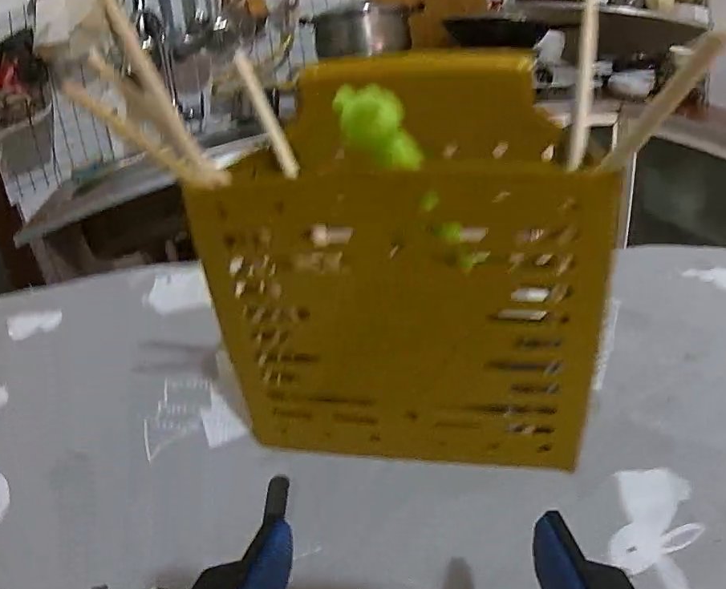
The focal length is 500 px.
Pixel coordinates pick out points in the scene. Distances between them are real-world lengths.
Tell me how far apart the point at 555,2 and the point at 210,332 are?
171.0 cm

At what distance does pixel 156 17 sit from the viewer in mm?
1071

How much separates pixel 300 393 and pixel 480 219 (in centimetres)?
10.7

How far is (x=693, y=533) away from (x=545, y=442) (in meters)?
0.076

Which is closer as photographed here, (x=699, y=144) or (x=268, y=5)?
(x=699, y=144)

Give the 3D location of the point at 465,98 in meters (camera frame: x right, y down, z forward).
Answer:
(0.043, -0.088, 0.204)

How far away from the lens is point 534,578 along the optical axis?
148 millimetres

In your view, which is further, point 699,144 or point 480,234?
point 699,144

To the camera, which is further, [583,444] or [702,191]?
[702,191]

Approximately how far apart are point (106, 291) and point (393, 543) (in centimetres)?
36.3

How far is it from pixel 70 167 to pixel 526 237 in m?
1.515

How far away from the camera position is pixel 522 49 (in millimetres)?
1241

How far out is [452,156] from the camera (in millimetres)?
217

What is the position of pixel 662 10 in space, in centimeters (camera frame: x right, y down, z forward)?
(95.7, -104.2, 125.8)

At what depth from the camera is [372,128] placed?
14.6 centimetres

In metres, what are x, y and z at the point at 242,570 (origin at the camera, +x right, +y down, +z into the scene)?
(-0.025, 0.053, 0.084)

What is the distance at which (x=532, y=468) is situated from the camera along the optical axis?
19.4 cm

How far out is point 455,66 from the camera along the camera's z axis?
0.199 meters

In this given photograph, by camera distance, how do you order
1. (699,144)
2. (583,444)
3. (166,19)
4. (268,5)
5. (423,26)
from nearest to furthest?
(583,444)
(699,144)
(166,19)
(268,5)
(423,26)

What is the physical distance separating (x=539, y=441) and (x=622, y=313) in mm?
135

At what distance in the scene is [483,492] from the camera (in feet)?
0.617

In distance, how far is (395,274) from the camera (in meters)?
0.170

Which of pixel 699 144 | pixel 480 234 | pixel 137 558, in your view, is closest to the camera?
pixel 480 234
